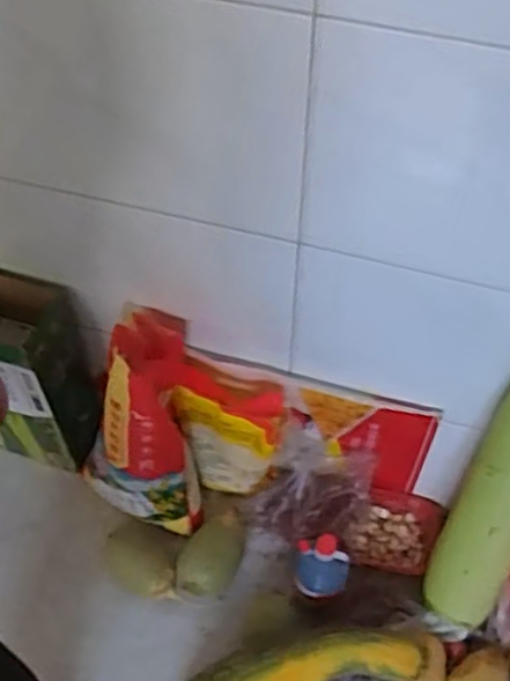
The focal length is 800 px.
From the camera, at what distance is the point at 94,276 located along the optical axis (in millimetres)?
1168

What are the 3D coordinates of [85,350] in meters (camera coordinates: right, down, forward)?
(-0.280, 0.021, 1.306)

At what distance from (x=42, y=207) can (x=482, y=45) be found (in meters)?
0.601

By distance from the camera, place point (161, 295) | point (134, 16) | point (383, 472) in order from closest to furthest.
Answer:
point (134, 16) < point (161, 295) < point (383, 472)

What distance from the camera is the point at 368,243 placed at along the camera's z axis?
97.6 cm

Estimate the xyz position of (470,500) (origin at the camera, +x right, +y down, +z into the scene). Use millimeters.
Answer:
(299, 225, 1110)

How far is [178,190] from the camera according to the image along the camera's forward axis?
3.299ft

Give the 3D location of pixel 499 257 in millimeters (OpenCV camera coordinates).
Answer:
(273, -90, 924)

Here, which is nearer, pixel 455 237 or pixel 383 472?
pixel 455 237

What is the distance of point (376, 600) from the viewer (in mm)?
1212

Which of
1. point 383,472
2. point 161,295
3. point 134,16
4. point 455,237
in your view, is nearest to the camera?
point 134,16

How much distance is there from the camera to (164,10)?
82.4 cm

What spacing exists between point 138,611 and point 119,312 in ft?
1.579

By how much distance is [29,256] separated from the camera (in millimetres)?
1176

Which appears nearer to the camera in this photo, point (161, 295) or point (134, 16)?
point (134, 16)

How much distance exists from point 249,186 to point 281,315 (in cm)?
20.6

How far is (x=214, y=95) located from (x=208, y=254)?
23.2 centimetres

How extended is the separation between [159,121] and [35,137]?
16.7 centimetres

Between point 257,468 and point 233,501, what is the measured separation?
0.149m

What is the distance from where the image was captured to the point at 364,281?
101.6cm

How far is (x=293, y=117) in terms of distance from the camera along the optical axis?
89.1 cm

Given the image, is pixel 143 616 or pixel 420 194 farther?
pixel 143 616

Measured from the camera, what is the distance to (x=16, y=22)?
0.880m
